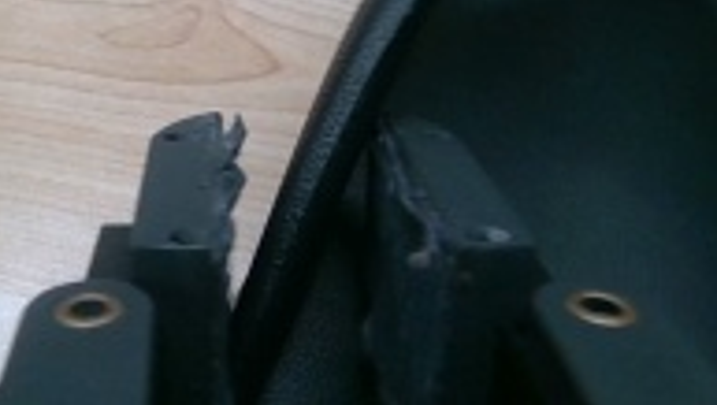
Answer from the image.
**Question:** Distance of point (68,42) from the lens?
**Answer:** 161 mm

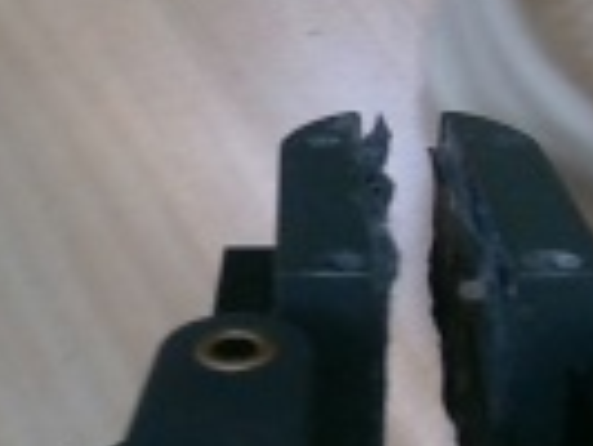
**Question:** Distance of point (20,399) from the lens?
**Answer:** 169 mm

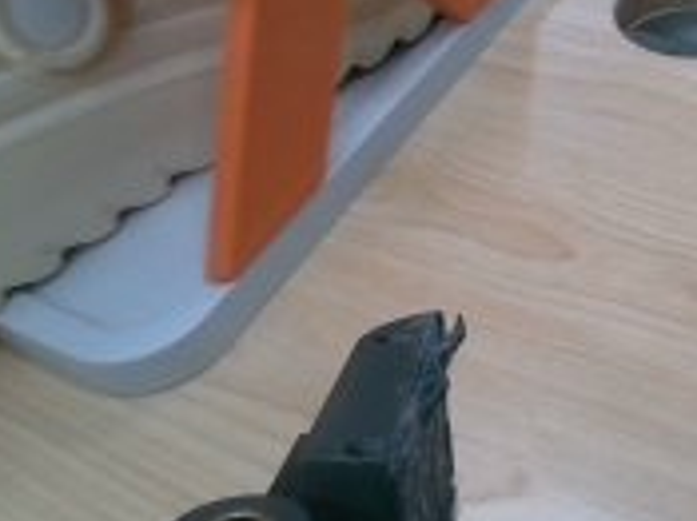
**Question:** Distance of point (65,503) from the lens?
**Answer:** 195 mm

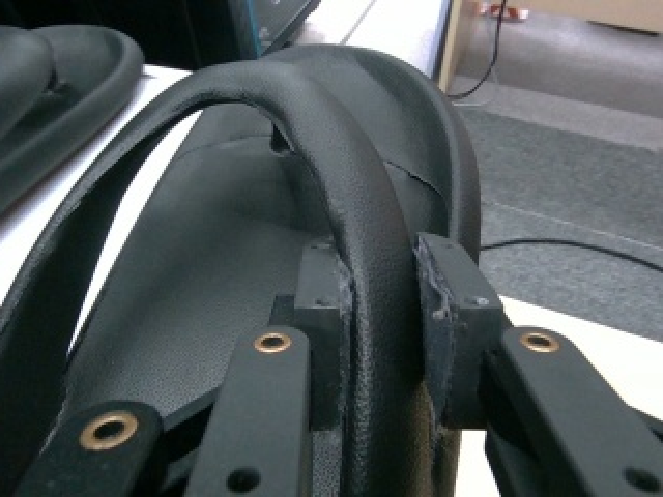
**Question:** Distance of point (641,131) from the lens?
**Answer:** 1380 mm

